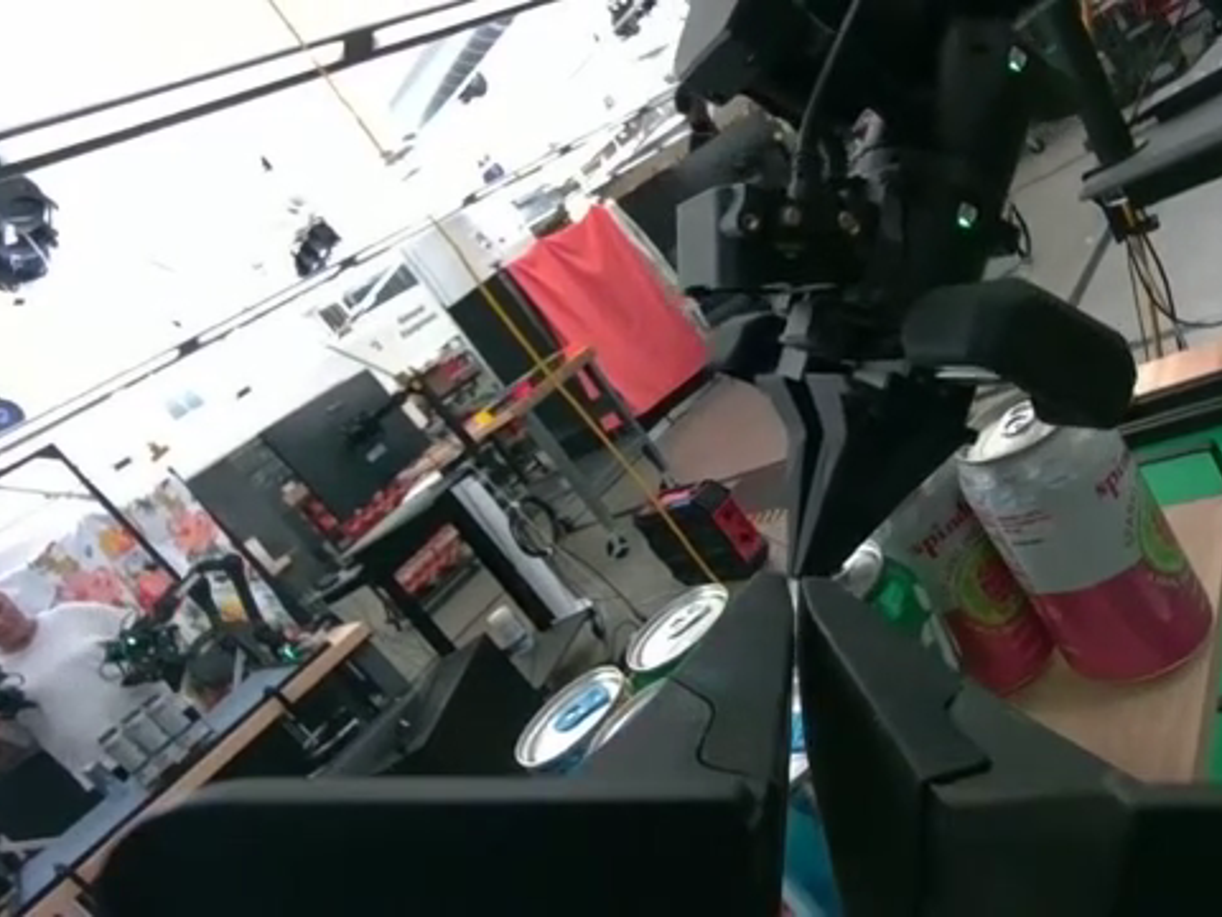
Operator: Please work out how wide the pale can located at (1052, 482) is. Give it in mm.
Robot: 61 mm.
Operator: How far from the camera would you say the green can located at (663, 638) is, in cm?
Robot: 35.8 cm.
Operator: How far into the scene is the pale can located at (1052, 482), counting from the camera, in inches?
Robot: 12.0 in.
